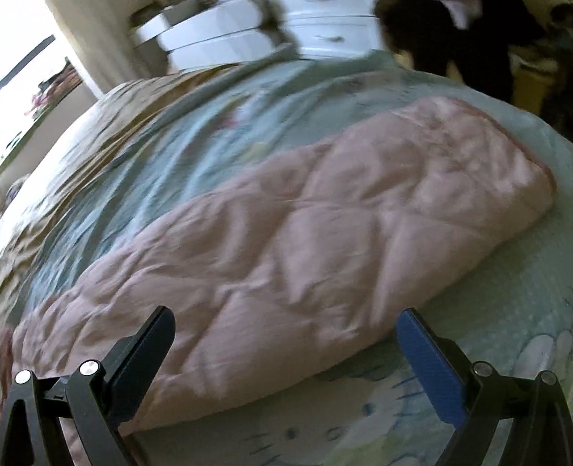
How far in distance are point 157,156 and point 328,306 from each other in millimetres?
329

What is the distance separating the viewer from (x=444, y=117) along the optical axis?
0.176 metres

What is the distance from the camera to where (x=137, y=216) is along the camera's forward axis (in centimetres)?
28.5

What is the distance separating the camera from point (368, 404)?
11.9 centimetres

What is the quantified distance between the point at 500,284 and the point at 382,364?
0.281 feet

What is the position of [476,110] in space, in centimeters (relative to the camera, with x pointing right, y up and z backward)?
(15.7, 10.2, -17.0)

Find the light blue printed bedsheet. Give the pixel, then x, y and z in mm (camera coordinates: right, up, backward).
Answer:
[333,446], at (25, -111, -110)

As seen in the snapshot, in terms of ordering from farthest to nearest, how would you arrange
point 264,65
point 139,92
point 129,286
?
point 139,92, point 264,65, point 129,286

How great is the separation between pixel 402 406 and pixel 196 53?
1953 millimetres

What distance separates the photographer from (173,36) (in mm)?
1428

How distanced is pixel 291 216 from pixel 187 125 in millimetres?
283

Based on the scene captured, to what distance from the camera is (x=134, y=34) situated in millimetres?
1689

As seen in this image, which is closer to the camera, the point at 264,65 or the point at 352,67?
the point at 352,67

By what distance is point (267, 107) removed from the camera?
306mm

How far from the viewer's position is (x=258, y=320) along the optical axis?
0.140 metres

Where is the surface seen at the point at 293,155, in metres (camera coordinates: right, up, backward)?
(0.006, 0.062, -0.214)

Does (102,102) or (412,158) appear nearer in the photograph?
(412,158)

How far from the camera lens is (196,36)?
1.304m
